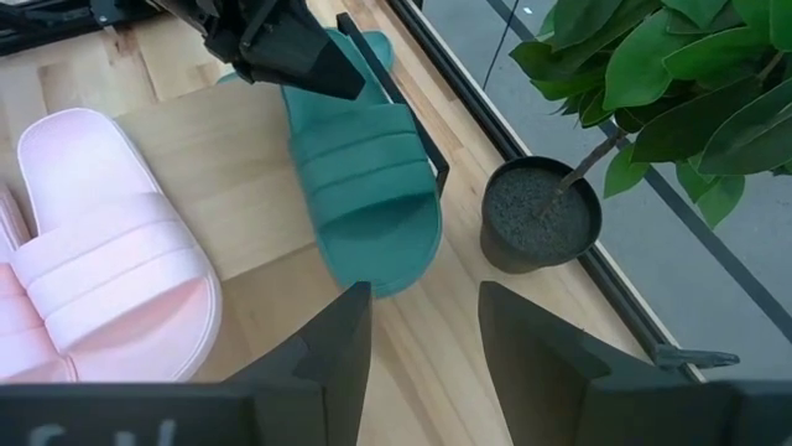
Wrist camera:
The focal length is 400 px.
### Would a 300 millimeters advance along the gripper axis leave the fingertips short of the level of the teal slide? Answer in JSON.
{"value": false}

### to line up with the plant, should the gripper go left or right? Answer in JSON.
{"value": "right"}

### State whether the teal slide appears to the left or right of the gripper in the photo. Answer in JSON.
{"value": "left"}

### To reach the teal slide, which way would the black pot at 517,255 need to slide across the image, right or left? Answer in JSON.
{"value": "left"}

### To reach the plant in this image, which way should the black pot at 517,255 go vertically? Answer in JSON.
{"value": "up"}

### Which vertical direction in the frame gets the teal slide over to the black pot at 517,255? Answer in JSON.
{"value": "down"}

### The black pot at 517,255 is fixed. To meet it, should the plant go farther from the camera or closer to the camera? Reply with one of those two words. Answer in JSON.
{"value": "farther"}

